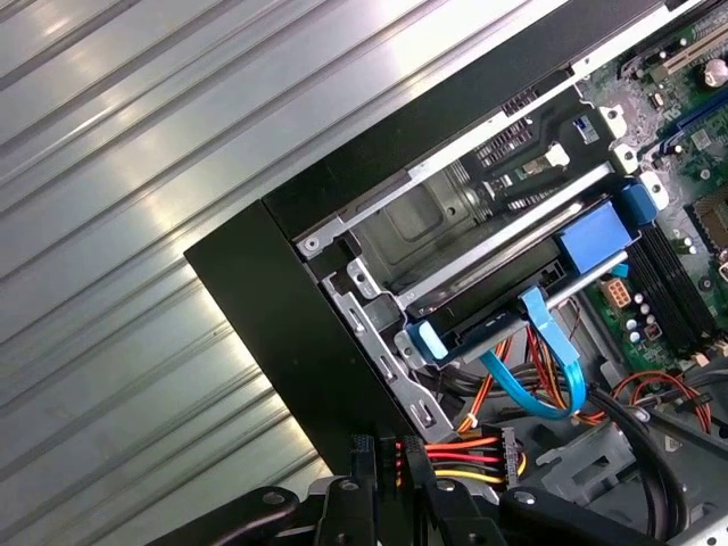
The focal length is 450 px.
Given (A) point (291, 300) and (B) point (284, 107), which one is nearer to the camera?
(A) point (291, 300)

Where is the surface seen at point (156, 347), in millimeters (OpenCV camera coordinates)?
(-159, 52, 343)

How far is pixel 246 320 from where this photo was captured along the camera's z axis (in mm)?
169

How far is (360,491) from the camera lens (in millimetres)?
107

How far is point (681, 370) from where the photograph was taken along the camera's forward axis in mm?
335

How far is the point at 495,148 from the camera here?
0.288m

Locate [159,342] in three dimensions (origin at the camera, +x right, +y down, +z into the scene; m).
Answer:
(-0.156, 0.049, 0.342)

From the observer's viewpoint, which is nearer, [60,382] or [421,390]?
[421,390]

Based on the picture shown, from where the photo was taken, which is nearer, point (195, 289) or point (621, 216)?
point (621, 216)

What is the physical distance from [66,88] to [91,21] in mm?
52

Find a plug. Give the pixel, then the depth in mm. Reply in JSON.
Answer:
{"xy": [385, 457], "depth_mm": 146}

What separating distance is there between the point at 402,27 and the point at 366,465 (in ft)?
1.057

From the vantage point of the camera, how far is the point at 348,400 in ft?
0.563

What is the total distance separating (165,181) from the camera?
1.106ft

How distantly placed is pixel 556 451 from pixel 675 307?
0.479 ft

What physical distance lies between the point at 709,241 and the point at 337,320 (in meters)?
0.321

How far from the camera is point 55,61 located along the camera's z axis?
0.327 m

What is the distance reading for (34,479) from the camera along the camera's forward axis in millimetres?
342
